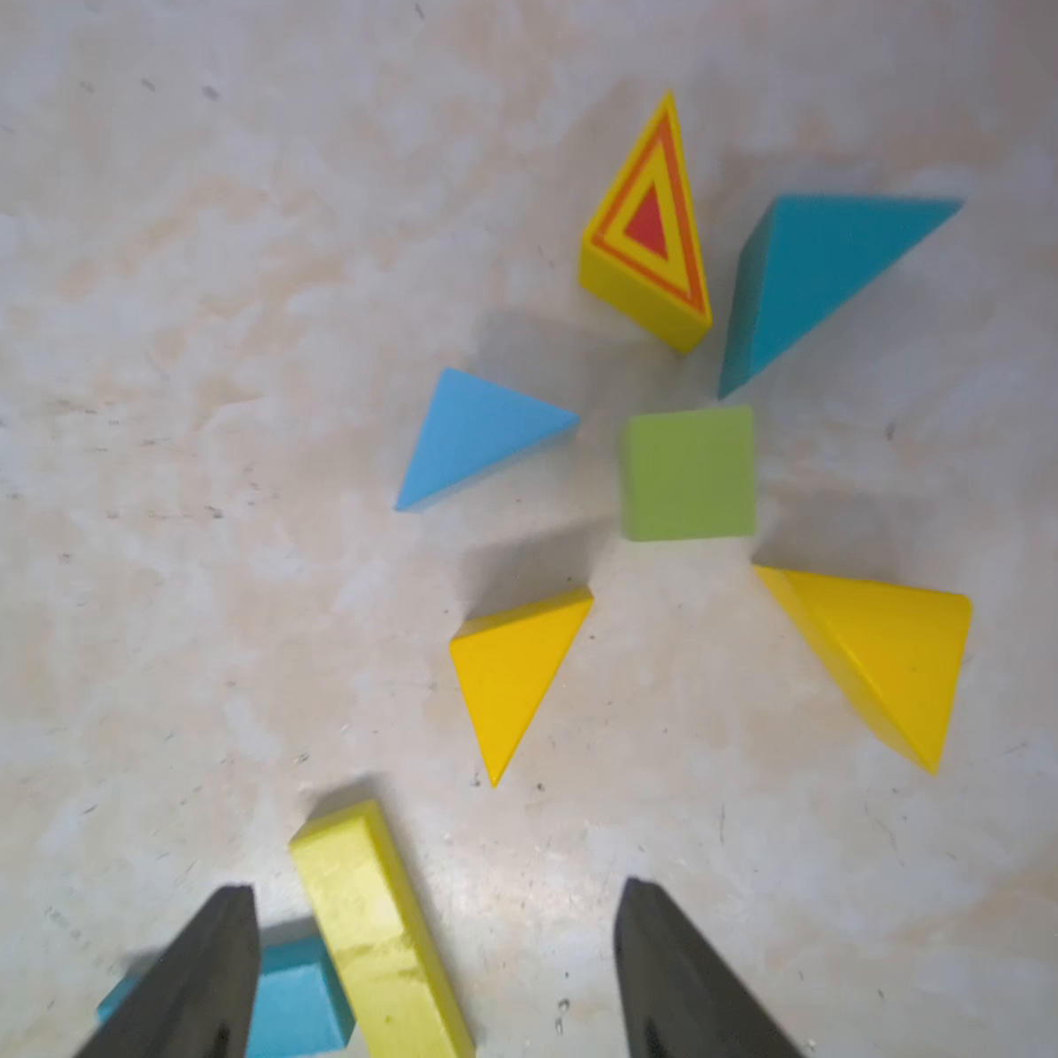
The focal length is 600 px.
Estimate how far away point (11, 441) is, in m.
0.214
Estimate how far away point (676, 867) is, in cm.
18.4
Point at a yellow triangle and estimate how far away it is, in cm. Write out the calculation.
Location: (514, 676)
Edge pixels: (451, 641), (546, 691)
Size in pixels = sqrt((546 - 451)**2 + (691 - 641)**2) = 107 px
True size ~ 2.8 cm
Depth = focal length * true size / size in pixels = 600 * 2.8 / 107 = 15.7 cm
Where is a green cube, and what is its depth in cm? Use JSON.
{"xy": [688, 471], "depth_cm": 14.6}
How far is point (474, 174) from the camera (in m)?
0.178
